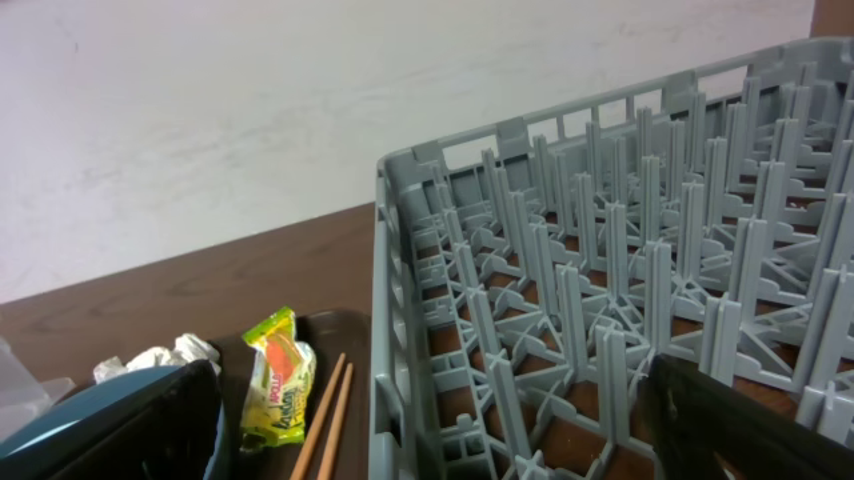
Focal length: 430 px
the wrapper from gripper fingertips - 0.284 m
